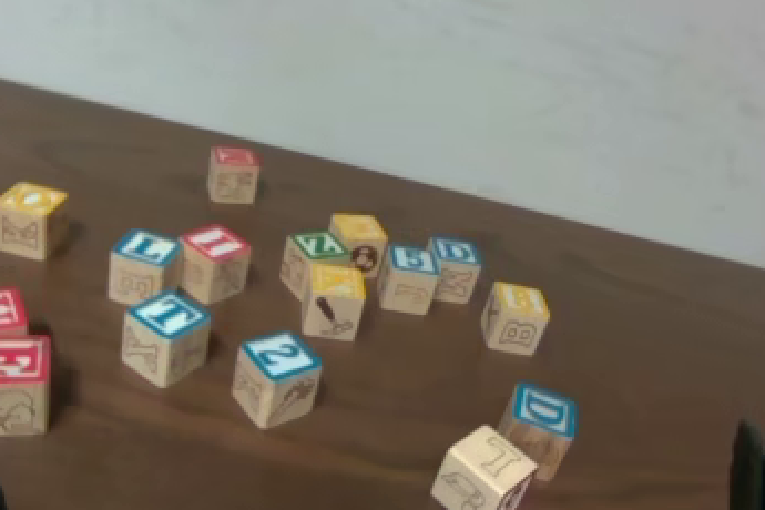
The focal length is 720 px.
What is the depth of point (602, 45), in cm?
56.5
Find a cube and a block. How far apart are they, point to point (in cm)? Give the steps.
Cube: at (278, 364), depth ≈ 33.3 cm
Block: at (486, 473), depth ≈ 30.6 cm
Difference in the image plane ≈ 10.1 cm
Depth difference = 33.3 - 30.6 = 2.7 cm
Distance = √(difference in the image plane² + depth difference²) = √(10.1² + 2.7²) = 10.5 cm
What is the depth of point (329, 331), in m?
0.408
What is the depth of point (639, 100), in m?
0.584
